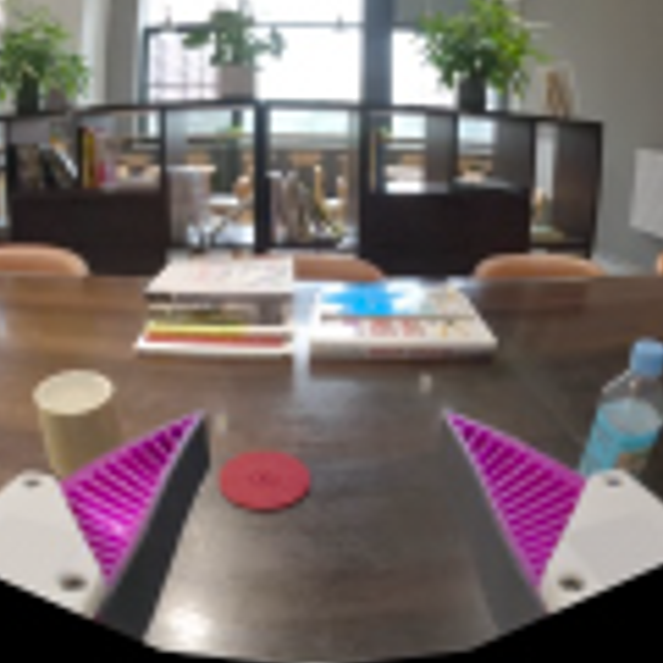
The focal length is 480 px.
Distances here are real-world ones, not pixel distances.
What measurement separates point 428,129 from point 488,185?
1.211 feet

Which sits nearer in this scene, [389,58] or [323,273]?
[323,273]

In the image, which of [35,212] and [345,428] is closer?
[345,428]

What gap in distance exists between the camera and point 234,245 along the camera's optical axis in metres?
1.822

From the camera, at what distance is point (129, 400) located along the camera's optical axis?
57.0 centimetres

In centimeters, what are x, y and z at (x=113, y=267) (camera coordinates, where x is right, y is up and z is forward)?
(-88.4, 22.9, 181.2)

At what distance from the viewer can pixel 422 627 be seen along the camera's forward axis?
299 mm

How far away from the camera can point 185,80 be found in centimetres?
554.5

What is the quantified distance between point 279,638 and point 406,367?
0.460 metres

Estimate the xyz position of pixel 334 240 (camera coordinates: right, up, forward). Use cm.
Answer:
(1.2, 36.6, 193.2)

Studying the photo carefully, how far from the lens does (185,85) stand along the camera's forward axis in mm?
5556

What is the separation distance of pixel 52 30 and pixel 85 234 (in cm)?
92.3

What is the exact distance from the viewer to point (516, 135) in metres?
1.912

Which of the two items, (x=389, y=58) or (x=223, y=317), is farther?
(x=389, y=58)

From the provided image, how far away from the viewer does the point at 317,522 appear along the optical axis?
0.411m

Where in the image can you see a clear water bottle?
(621,417)

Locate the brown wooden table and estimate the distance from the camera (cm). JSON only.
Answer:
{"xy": [361, 417], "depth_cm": 57.3}

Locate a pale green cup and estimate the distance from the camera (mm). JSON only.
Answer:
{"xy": [74, 417], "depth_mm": 386}

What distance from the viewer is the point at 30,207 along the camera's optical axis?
1.661m

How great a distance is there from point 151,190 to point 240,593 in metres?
1.674
